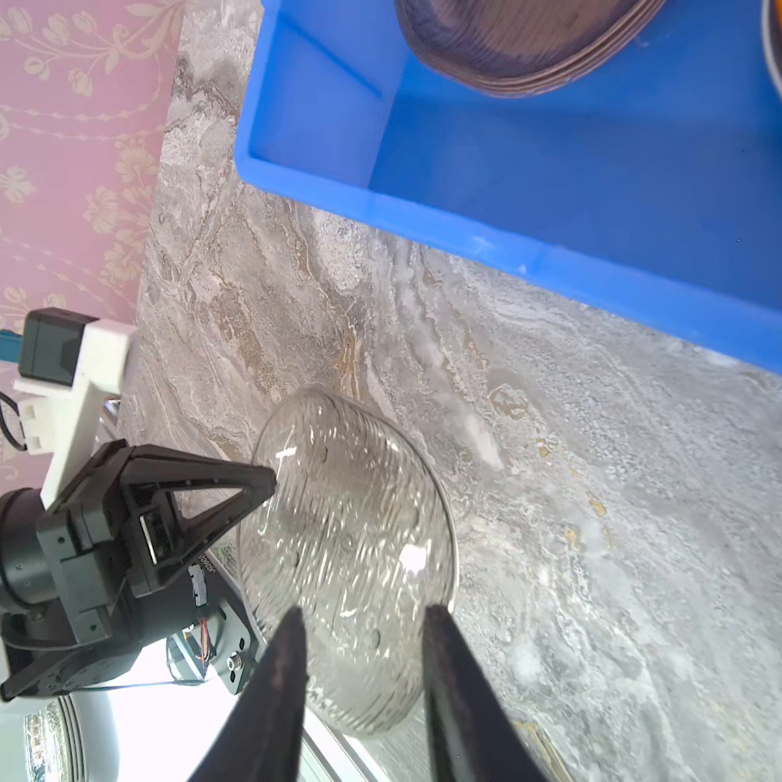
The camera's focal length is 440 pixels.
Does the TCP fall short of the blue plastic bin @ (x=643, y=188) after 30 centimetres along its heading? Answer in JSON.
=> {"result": false}
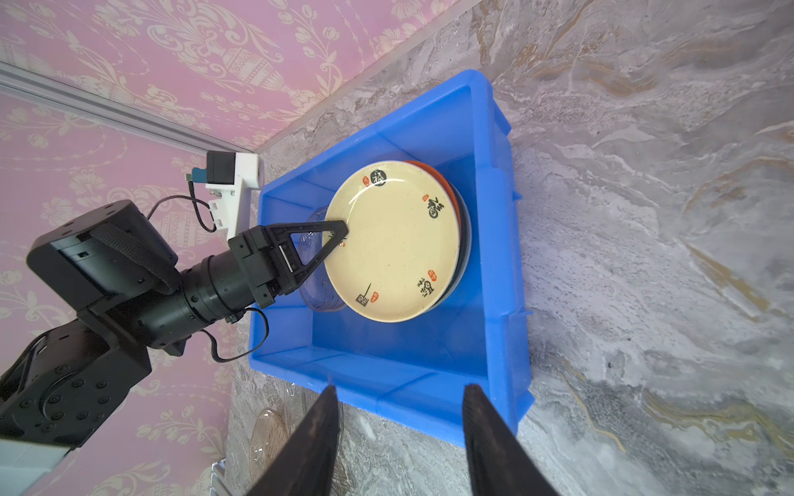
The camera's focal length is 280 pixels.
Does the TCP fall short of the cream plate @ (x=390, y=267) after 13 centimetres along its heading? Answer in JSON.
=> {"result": true}
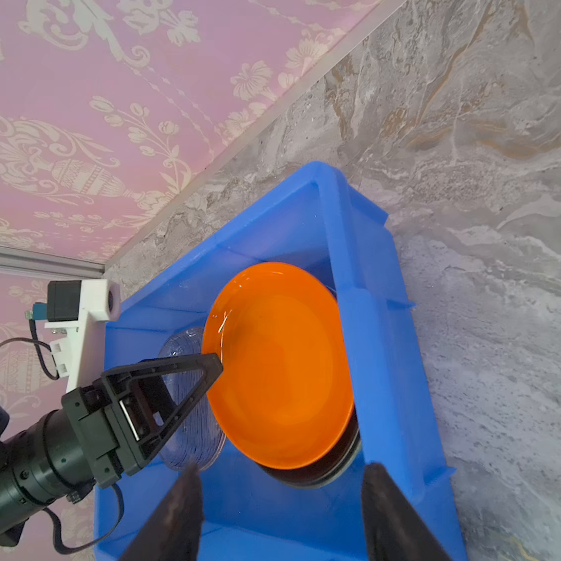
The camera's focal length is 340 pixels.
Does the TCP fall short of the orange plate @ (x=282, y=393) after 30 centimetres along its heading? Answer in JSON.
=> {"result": false}
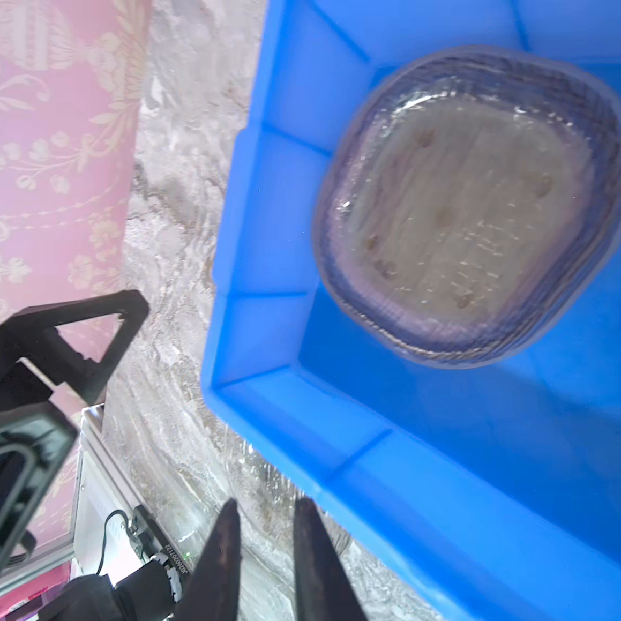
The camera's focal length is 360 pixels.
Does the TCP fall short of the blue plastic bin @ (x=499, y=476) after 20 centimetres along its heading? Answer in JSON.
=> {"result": false}
